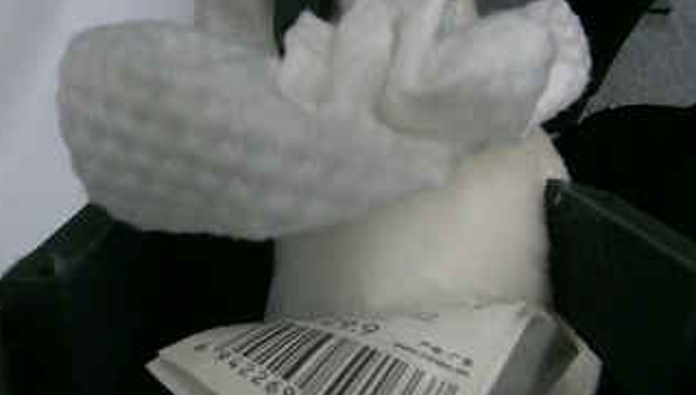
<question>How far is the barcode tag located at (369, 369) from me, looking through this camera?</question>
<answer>6.3cm</answer>
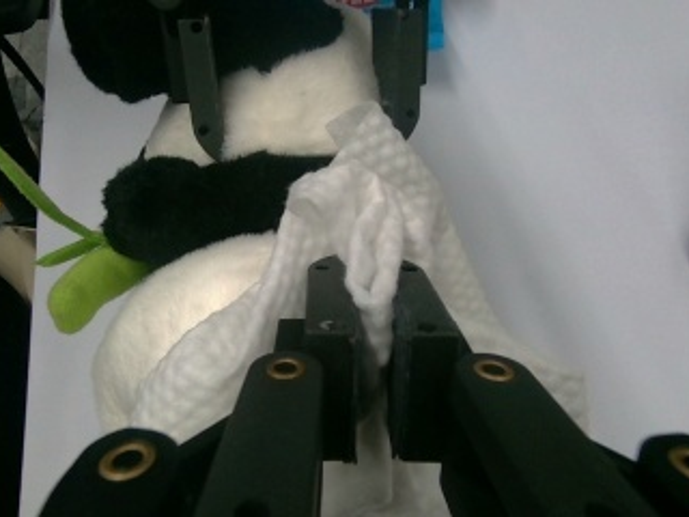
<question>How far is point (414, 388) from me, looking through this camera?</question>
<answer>7.7cm</answer>
